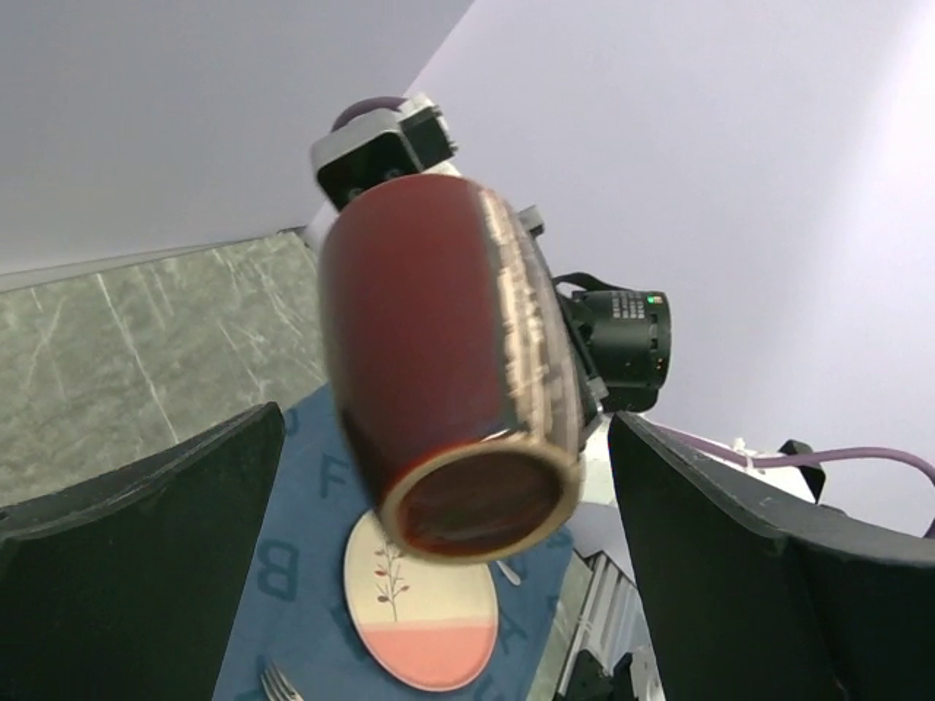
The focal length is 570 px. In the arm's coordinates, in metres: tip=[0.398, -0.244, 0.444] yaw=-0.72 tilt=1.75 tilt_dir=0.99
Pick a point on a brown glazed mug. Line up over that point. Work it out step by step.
Brown glazed mug: pixel (449, 354)
Spot straight below the gripper: (442, 422)
Gap right in the image ≈ -0.019 m
Gap up in the image ≈ -0.014 m, ignoring height (the point only appears above the landing spot because of the viewpoint)
Image right, in the arm's axes = (cos(yaw), sin(yaw)) = (cos(-0.72), sin(-0.72)) = (0.752, -0.659)
Image up, in the arm's axes = (-sin(yaw), cos(yaw)) = (0.659, 0.752)
Move = gap right × image right + gap up × image up = -0.019 × (0.752, -0.659) + (-0.014) × (0.659, 0.752) = (-0.024, 0.002) m
Goal = tip + move = (0.398, -0.244) + (-0.024, 0.002) = (0.374, -0.242) m
Length of the move = √((-0.024)² + 0.002²) = 0.024 m
Already lined up (within 0.02 m)? 0.024 ≥ 0.02, so no
